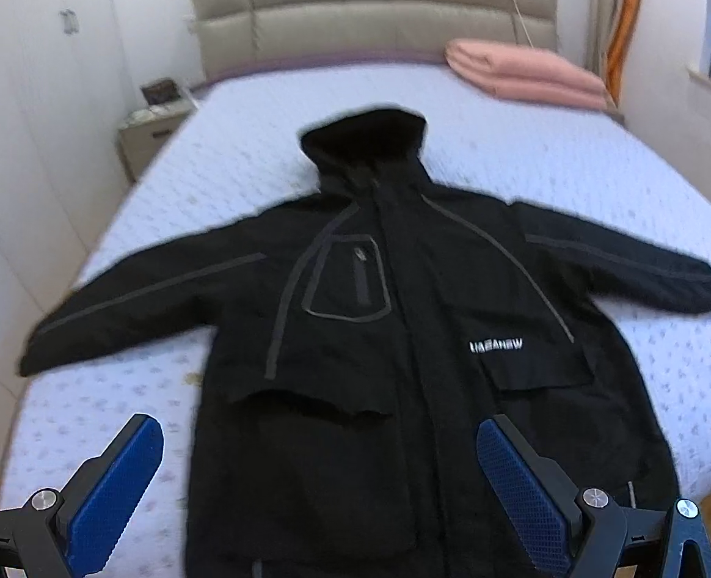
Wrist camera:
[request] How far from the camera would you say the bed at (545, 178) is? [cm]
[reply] About 80.4 cm
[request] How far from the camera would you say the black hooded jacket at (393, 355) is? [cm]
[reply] About 42.4 cm
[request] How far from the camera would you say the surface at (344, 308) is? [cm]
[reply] About 48.0 cm
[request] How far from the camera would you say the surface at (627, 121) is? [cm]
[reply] About 181.9 cm
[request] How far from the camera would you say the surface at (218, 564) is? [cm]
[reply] About 26.6 cm
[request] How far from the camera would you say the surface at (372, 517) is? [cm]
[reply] About 28.5 cm
